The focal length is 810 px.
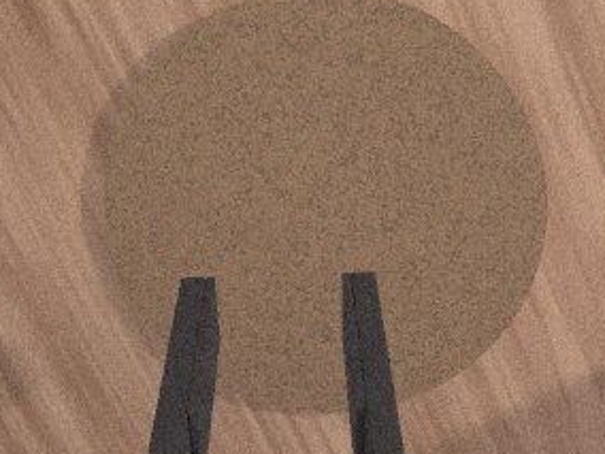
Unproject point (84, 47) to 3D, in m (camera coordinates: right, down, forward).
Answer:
(-0.048, -0.039, 0.176)

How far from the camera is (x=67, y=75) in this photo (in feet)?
0.587

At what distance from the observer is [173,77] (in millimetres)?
172

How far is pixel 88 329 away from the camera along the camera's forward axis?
19.9 cm

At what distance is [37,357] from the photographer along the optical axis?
0.666 feet

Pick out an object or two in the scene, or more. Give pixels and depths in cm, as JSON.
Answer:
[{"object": "coaster", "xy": [326, 186], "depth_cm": 17.6}]

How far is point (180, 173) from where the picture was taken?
7.05 inches

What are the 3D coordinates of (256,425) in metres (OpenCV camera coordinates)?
(-0.011, 0.048, 0.202)

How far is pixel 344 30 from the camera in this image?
16.5 centimetres

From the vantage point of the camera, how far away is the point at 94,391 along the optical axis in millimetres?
204

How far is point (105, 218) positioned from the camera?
0.605 feet
